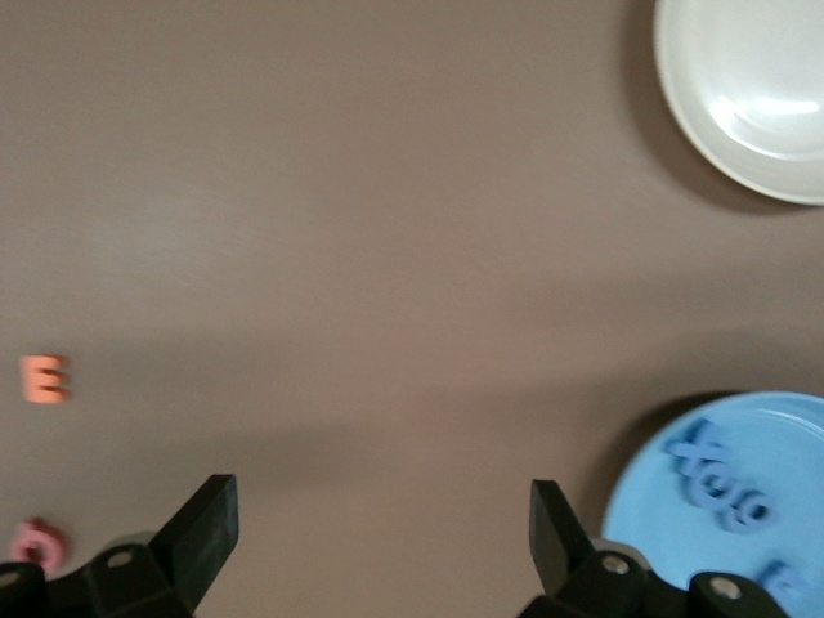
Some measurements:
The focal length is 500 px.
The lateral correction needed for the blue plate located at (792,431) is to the right.
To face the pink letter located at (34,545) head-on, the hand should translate 26cm left and 11cm down.
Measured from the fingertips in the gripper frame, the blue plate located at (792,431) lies 25cm right, 3cm down and 15cm forward.
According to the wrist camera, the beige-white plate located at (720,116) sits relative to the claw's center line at 17cm up.
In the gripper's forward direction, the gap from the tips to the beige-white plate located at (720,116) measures 15cm.
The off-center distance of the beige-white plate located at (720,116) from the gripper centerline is 19cm right.
